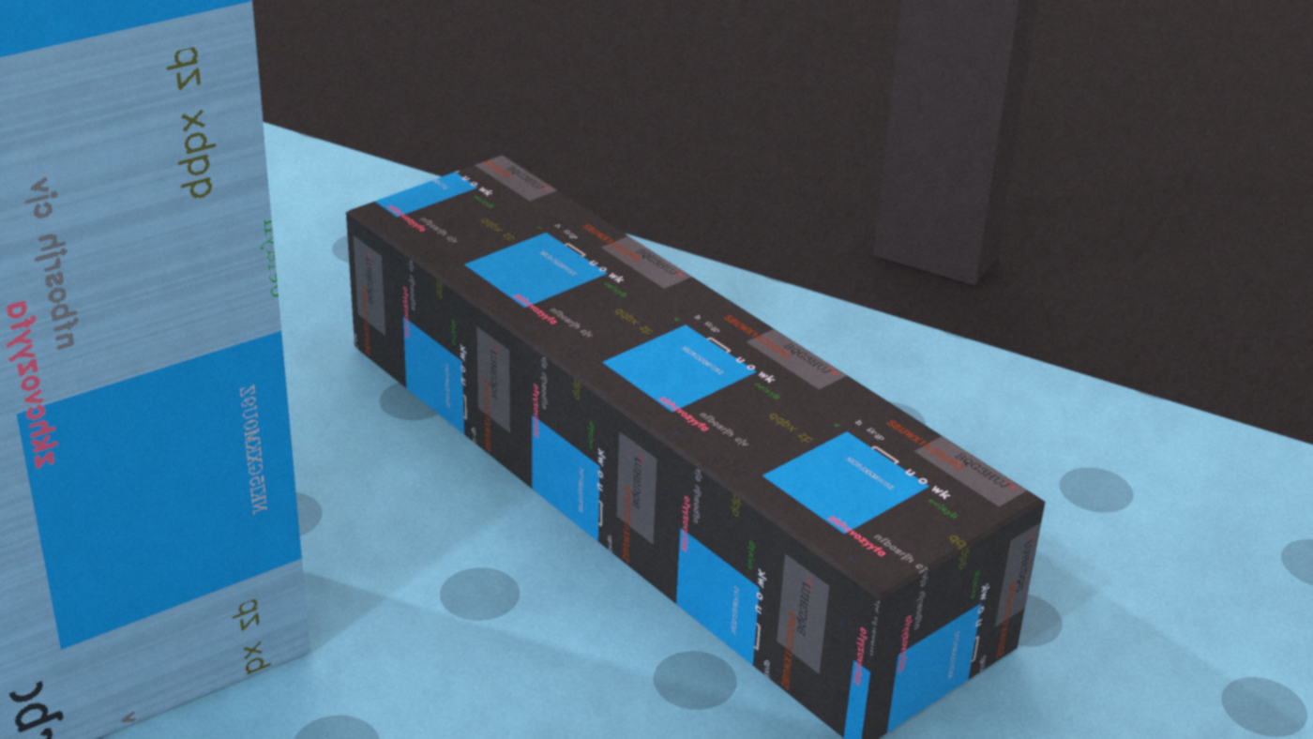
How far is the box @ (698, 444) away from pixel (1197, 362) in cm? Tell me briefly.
roughly 177.8cm

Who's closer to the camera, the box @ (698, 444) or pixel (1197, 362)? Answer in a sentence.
That would be the box @ (698, 444).

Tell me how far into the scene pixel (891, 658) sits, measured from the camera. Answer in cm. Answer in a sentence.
I'd say 36.7cm.

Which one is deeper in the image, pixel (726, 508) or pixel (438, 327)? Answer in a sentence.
I think pixel (438, 327).

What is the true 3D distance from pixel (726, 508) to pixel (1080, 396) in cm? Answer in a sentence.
My estimate is 13.5cm.

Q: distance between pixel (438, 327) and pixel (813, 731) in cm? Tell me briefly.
13.2cm

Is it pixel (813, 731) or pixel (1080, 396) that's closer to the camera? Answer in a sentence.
Pixel (813, 731) sits closer.

